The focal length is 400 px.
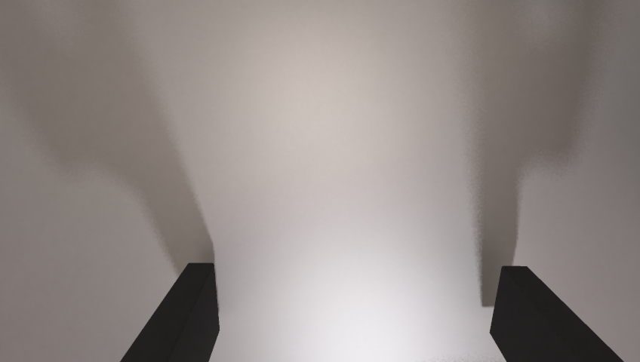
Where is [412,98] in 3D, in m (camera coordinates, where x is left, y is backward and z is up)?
(-0.021, -0.090, 0.019)

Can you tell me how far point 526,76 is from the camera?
0.09m

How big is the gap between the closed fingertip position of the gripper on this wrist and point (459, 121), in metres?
0.05

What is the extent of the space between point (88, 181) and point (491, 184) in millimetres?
97

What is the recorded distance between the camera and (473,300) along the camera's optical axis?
108 mm

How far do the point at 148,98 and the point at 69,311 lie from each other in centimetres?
6.3

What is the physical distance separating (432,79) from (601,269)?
2.74 inches

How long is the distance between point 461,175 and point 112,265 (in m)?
0.09

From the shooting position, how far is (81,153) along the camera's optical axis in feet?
0.30

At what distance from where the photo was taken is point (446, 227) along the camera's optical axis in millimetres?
100

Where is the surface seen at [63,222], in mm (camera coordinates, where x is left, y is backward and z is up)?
(63, -98, -10)

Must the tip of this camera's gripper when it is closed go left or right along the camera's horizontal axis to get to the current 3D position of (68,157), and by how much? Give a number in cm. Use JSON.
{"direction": "left", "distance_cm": 6.8}

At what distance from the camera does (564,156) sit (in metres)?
0.10

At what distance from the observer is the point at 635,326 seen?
0.366 feet

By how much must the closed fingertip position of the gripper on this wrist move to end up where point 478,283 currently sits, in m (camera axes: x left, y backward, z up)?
(-0.033, -0.004, 0.003)

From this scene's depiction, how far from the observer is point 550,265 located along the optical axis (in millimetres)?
105

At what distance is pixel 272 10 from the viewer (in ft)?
0.27

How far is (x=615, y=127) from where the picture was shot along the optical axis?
93 millimetres

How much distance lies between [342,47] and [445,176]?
39mm

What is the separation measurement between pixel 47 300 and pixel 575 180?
13.7 centimetres

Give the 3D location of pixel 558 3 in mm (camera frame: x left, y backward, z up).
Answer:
(-50, -84, 37)
